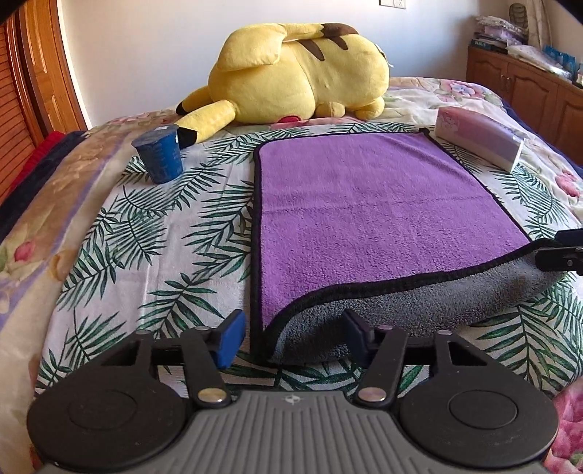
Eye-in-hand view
Q1. In this picture, how far from the camera is the spot at pixel 139,173 (cm)?
A1. The depth is 35.1 cm.

Q2. Depth to the big yellow plush toy seen at 299,73, please. Use cm.
A2. Its depth is about 44.3 cm.

Q3. Find out if the tissue pack seen at 481,137 is farther than 60 cm from the camera
Reply YES or NO.
A3. NO

Q4. In this picture, how far from the camera is the blue cup seen at 159,153 (cm)?
A4. I'd say 29.9 cm.

Q5. Okay, the spot at pixel 468,98 versus the spot at pixel 69,263: which one's closer to the camera?
A5. I'd say the spot at pixel 69,263.

